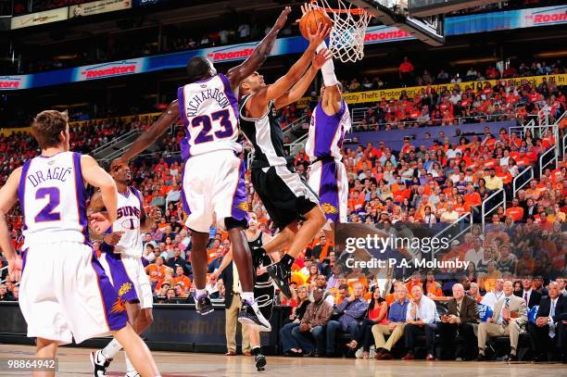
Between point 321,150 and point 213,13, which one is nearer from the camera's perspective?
point 321,150

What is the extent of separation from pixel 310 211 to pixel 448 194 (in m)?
9.32

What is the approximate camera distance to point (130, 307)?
26.0 ft

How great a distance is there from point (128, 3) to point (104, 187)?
2695 cm

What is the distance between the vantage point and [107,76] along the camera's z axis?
3089 cm

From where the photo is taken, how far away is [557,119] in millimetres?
18812

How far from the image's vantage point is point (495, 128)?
64.3 ft

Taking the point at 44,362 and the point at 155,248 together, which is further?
the point at 155,248

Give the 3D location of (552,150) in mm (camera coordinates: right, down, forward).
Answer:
(6130, -865, 17453)

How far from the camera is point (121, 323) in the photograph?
5.07 metres

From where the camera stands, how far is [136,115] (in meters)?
30.1

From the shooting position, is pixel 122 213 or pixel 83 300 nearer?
pixel 83 300

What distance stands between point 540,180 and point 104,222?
11971mm

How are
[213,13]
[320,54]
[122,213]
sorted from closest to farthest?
[320,54]
[122,213]
[213,13]

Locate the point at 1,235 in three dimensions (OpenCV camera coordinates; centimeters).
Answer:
(-188, 31, 510)

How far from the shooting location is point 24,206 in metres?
5.19

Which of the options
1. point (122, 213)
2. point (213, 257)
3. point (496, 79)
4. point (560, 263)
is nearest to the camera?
point (122, 213)

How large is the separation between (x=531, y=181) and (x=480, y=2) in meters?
8.37

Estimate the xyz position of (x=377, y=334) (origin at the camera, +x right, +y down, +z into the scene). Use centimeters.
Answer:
(143, 223, 1167)

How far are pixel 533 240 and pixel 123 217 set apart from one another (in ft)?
20.1

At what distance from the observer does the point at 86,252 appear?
5.11m

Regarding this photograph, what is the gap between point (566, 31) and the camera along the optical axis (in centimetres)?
2536

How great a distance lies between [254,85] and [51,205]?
9.41 feet
